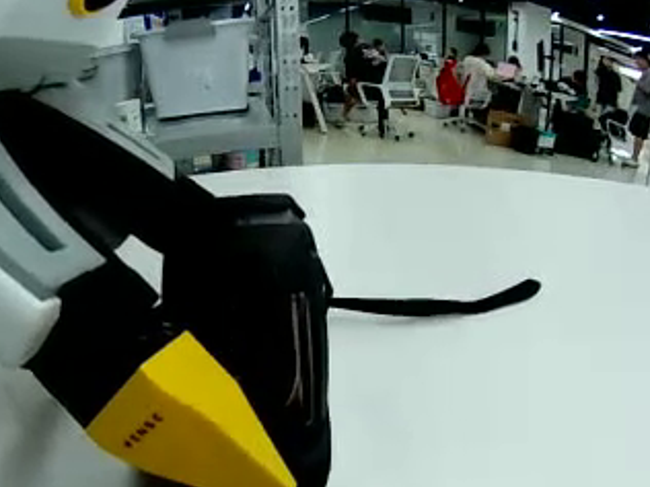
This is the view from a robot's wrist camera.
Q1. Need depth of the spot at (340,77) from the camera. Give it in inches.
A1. 186.7 inches

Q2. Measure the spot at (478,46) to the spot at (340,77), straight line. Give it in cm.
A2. 252.6 centimetres

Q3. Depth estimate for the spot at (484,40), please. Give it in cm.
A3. 577.4 centimetres

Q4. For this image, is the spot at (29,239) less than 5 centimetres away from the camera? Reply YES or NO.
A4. NO

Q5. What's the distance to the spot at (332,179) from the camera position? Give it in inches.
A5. 17.5 inches

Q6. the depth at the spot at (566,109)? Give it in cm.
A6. 427.0 centimetres

